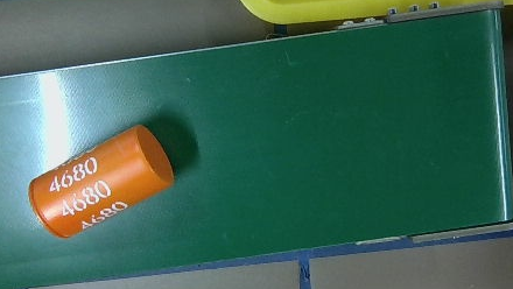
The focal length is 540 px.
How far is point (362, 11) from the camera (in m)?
0.404
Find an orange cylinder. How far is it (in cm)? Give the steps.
Location: (126, 169)
Edges: (37, 216), (163, 150)
Apparent size = √((163 - 37)² + (216 - 150)²) = 142 px
Real size ≈ 9.3 cm
Depth = focal length × real size / apparent size = 540 × 9.3 / 142 = 35.4 cm
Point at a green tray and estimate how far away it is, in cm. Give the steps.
Location: (355, 134)
Edges: (194, 52), (223, 259)
Apparent size = √((223 - 194)² + (259 - 52)²) = 209 px
Real size ≈ 14.8 cm
Depth = focal length × real size / apparent size = 540 × 14.8 / 209 = 38.2 cm
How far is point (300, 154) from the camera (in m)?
0.381
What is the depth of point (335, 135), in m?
0.379
